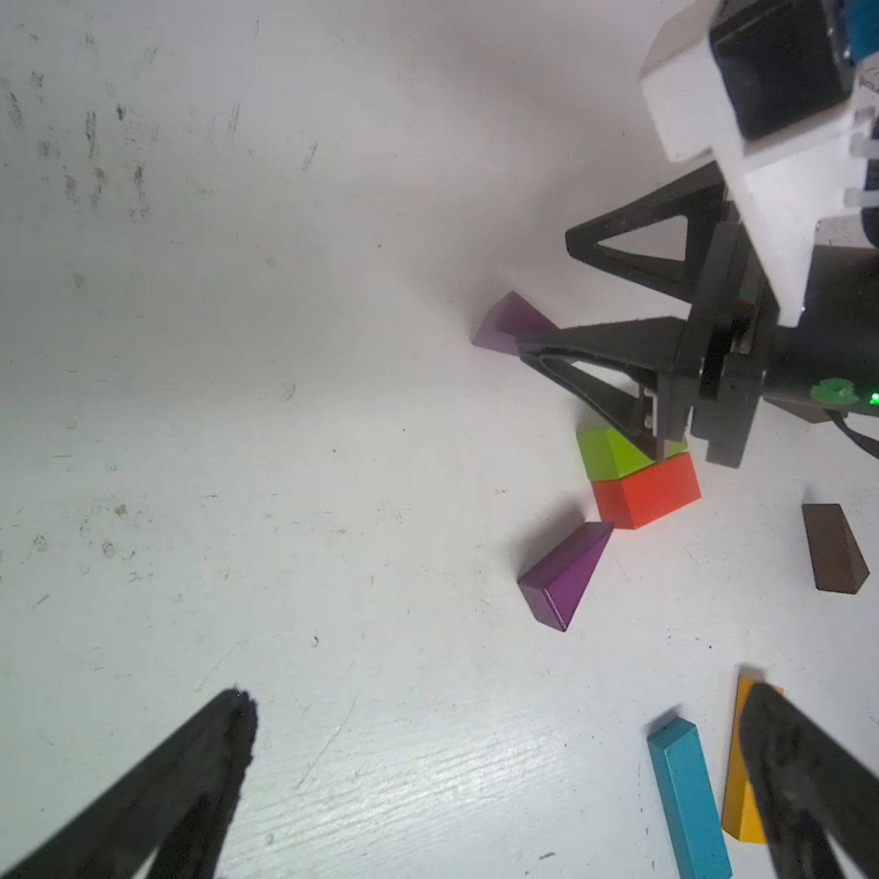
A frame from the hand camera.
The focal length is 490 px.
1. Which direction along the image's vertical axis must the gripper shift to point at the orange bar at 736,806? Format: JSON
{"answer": "down"}
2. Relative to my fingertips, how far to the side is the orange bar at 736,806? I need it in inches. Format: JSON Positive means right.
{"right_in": 6.1}
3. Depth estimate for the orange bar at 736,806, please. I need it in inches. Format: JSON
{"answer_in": 12.5}
